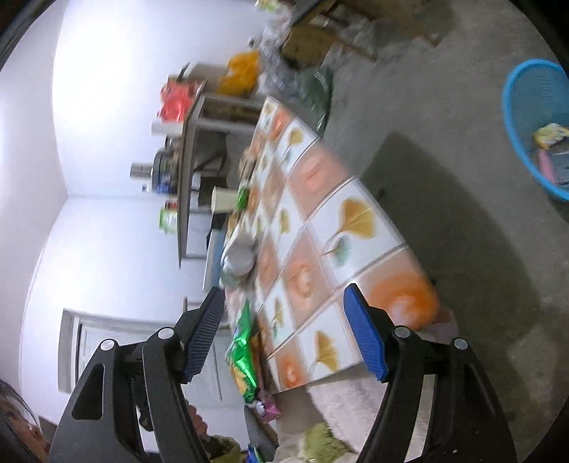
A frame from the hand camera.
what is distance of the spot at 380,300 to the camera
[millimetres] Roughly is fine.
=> 155 millimetres
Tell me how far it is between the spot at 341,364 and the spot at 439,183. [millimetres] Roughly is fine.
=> 588 millimetres
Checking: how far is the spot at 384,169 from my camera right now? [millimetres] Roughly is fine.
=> 714 millimetres
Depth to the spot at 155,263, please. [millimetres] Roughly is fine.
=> 2024 millimetres
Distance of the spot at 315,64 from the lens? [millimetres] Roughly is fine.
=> 1128 millimetres
